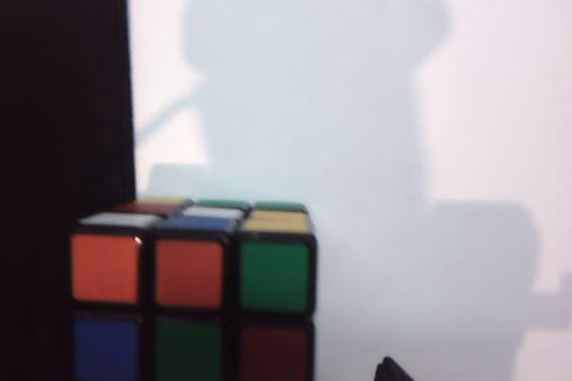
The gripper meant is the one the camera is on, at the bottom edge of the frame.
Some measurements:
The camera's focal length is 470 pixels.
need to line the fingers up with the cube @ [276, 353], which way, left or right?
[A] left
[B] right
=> B
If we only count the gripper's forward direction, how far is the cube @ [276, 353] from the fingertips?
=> 0.8 cm
